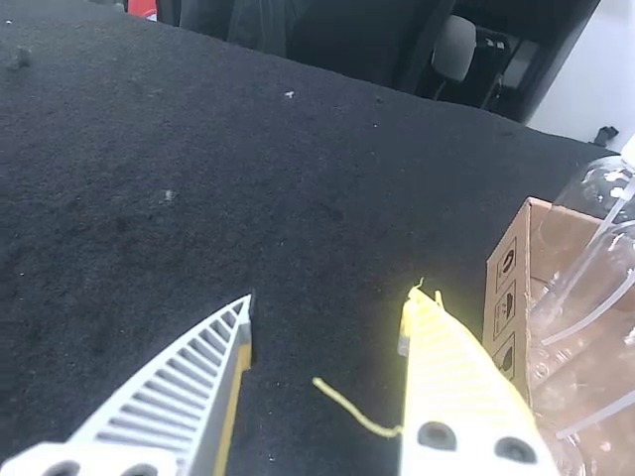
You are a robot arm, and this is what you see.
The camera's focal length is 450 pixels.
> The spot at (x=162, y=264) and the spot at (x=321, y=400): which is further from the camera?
the spot at (x=162, y=264)
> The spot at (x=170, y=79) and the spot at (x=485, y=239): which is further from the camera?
the spot at (x=170, y=79)
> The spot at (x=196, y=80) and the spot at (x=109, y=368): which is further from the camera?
the spot at (x=196, y=80)
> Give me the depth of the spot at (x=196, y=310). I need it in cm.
approximately 23.8 centimeters
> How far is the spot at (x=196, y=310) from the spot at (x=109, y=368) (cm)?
approximately 4.9 centimeters
